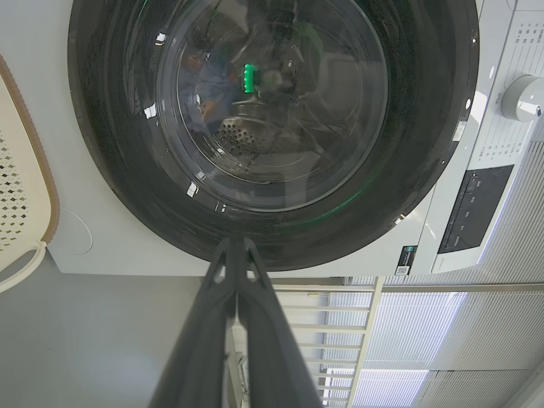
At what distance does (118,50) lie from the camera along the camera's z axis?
289 millimetres

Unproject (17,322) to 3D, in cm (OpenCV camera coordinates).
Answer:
(-44.1, 20.7, 43.2)

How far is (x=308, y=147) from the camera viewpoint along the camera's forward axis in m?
0.41

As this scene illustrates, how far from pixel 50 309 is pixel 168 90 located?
1.636 ft

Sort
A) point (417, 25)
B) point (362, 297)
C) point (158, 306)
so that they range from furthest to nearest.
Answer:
point (362, 297) → point (158, 306) → point (417, 25)

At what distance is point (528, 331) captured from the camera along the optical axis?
1.60 metres

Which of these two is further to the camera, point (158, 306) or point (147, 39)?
point (158, 306)

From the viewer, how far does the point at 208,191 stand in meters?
0.41

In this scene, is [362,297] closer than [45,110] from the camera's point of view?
No

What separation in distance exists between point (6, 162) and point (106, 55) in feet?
0.74

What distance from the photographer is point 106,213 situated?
1.426 ft

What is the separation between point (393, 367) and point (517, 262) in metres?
0.94

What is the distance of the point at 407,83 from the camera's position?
321 millimetres

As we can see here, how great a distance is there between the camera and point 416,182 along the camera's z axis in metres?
0.35

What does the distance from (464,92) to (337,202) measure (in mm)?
186

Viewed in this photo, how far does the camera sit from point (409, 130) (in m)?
0.34

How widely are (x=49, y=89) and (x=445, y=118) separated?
49.0 centimetres

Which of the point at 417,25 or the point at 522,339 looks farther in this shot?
the point at 522,339

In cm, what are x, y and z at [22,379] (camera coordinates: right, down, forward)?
(-43.8, 31.4, 43.7)

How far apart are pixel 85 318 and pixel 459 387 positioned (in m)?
2.27

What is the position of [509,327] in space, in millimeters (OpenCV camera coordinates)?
(1273, 664, 1590)

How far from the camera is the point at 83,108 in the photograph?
0.31 m

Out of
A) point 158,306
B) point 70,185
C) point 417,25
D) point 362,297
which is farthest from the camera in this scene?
point 362,297
